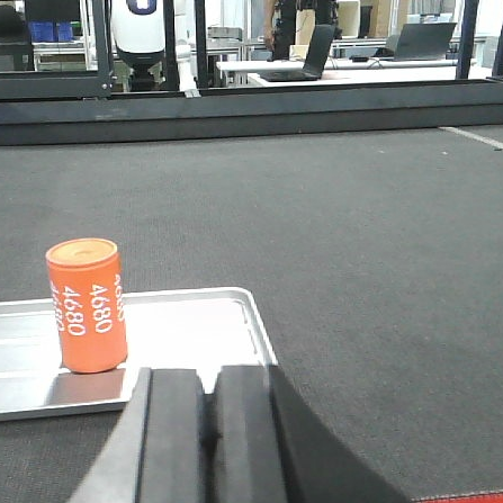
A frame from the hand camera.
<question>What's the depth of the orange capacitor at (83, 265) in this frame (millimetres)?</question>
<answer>355mm from the camera.</answer>
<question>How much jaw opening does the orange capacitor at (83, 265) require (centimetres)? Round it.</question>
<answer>My estimate is 4cm.</answer>
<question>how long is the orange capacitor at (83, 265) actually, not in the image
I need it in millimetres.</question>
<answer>About 92mm, I think.</answer>
